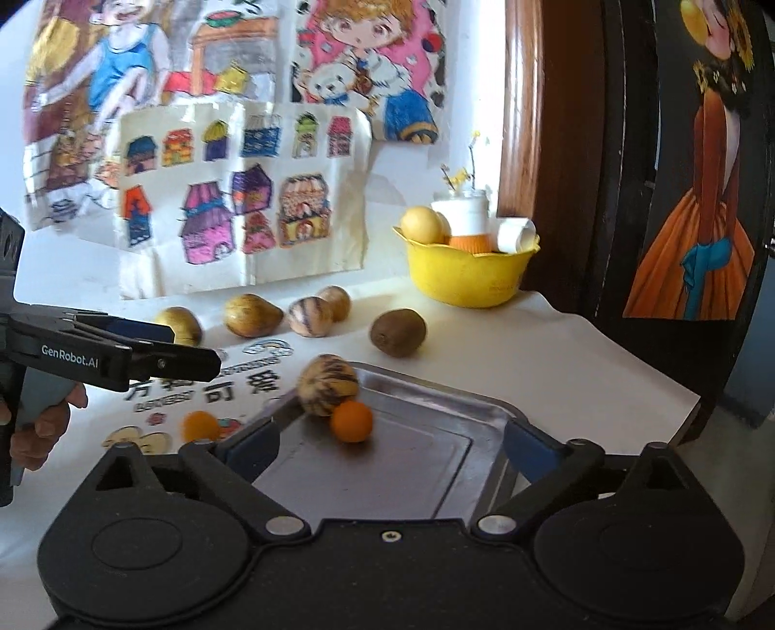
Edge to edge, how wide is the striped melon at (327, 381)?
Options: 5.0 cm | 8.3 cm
5.0 cm
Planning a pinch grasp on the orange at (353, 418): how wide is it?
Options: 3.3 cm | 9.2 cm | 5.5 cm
3.3 cm
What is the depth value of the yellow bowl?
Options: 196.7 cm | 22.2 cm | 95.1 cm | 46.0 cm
46.0 cm
